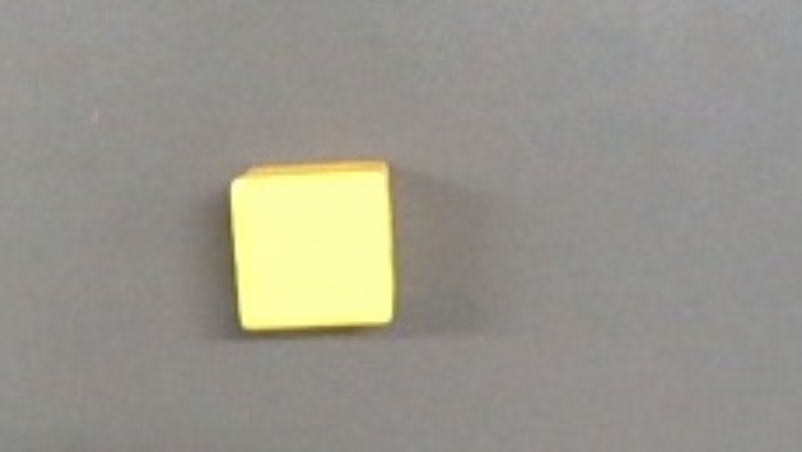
How wide is the block where the fingers would close on it? (Unit: mm) Return JSON.
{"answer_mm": 50}
How far is the block from me, looking through this camera? (Unit: mm) Return JSON.
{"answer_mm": 436}
